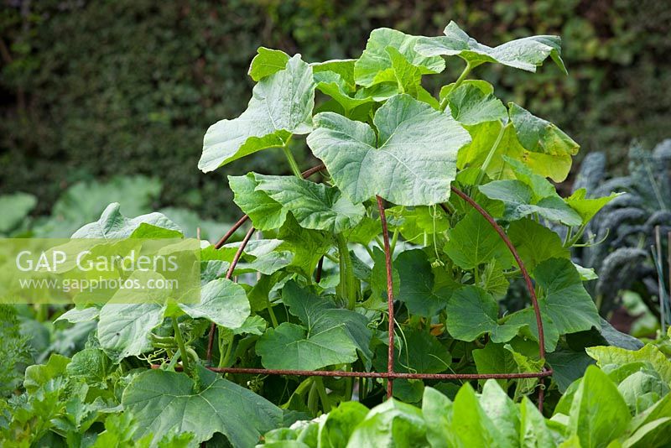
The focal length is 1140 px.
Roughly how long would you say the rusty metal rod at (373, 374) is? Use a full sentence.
The span of the rusty metal rod at (373, 374) along its longest direction is 69.8 cm.
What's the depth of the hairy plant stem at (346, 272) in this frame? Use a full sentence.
The range from the camera to the hairy plant stem at (346, 272) is 217.0 cm.
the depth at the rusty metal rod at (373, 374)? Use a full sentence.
From where the picture was taken, the rusty metal rod at (373, 374) is about 192.2 cm away.
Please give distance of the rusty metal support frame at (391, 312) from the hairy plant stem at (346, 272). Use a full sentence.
The hairy plant stem at (346, 272) lies at a distance from the rusty metal support frame at (391, 312) of about 26.8 cm.
